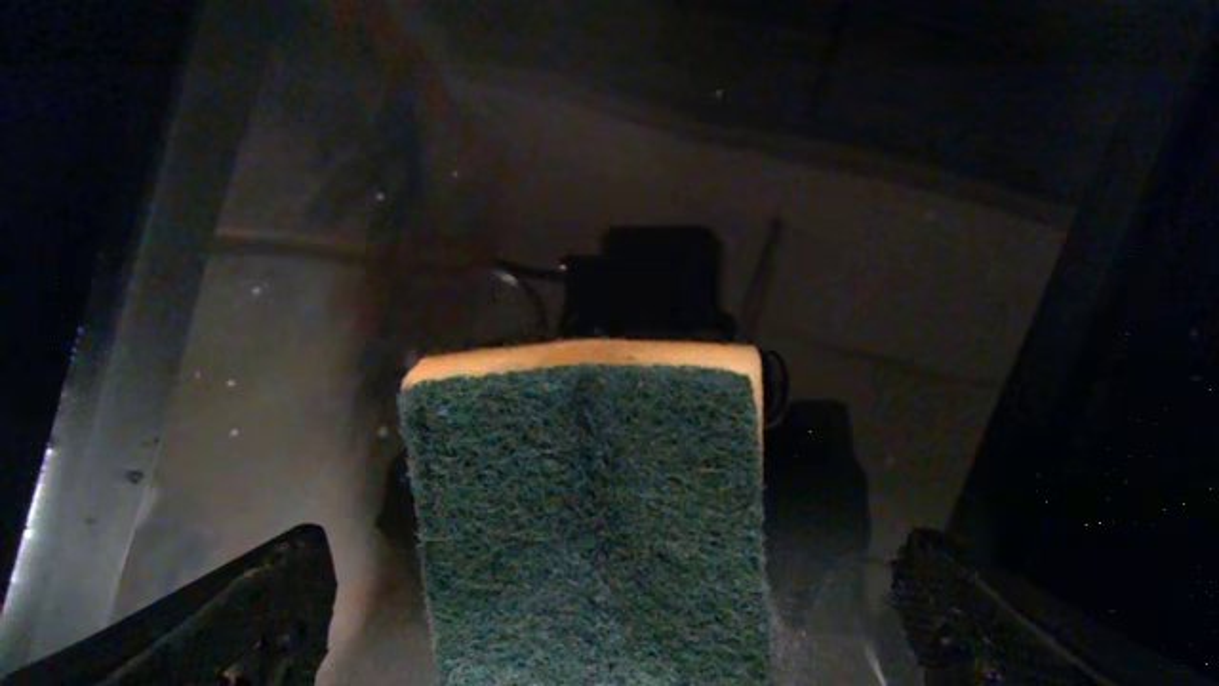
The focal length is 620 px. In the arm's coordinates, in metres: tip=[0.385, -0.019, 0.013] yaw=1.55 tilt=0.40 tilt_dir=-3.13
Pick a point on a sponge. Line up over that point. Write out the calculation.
Sponge: at (587, 496)
Where the gripper would land: (608, 563)
Gap right in the image ≈ -0.003 m
Gap up in the image ≈ 0.012 m
Image right, in the arm's axes = (cos(yaw), sin(yaw)) = (cos(1.55), sin(1.55)) = (0.021, 1.000)
Image up, in the arm's axes = (-sin(yaw), cos(yaw)) = (-1.000, 0.021)
Move = gap right × image right + gap up × image up = -0.003 × (0.021, 1.000) + 0.012 × (-1.000, 0.021) = (-0.012, -0.003) m
New position = tip + move = (0.385, -0.019) + (-0.012, -0.003) = (0.373, -0.022) m
Distance to move = √((-0.012)² + (-0.003)²) = 0.012 m
Lined up before moving (within 0.02 m)? 0.012 < 0.02, so yes
